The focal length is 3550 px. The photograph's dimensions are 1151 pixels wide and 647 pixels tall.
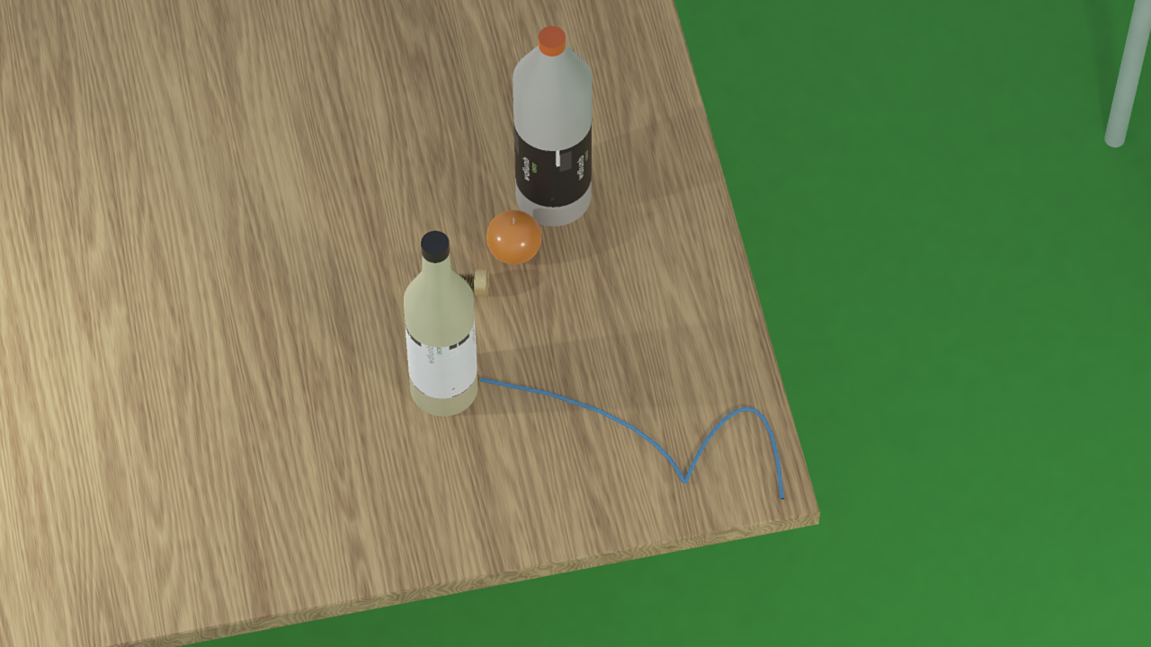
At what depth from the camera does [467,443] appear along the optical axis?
3.958 metres

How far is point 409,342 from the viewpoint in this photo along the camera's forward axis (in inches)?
152.70

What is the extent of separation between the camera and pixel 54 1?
4279mm

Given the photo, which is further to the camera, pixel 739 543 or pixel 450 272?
pixel 739 543

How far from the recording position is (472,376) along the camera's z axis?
12.929 ft

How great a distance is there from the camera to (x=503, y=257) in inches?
159.46

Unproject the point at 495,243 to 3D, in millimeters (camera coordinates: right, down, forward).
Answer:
(-92, -91, 4045)

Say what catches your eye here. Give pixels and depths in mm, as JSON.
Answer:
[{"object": "bottle", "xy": [441, 332], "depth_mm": 3823}]

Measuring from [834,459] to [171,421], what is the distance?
106.5 centimetres

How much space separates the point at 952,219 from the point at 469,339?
1199 millimetres

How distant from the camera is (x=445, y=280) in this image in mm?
3781

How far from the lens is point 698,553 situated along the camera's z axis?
4.606 meters

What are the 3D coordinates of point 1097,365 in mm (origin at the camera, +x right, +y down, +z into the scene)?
(699, 56, 4754)

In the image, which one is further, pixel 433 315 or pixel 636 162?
pixel 636 162

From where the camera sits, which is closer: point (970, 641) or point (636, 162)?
point (636, 162)

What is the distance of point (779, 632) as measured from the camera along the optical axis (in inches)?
178.98

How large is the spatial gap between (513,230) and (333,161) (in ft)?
0.849

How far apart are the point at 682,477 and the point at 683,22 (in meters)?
1.273
